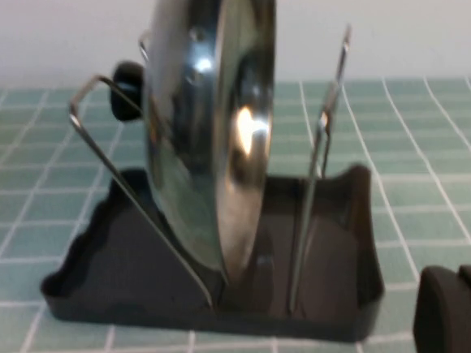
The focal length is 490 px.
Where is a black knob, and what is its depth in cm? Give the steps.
Location: (127, 77)
Edge pixels: (124, 121), (128, 61)
Span in the image = √((128 − 124)² + (121 − 61)²) = 60 px
Real span ≈ 3.3 cm
Distance from the camera = focal length × real span ÷ span in the image = 490 × 3.3 ÷ 60 = 26.9 cm
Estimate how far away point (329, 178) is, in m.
0.39
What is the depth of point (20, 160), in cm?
45.3
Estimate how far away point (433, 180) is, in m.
0.42
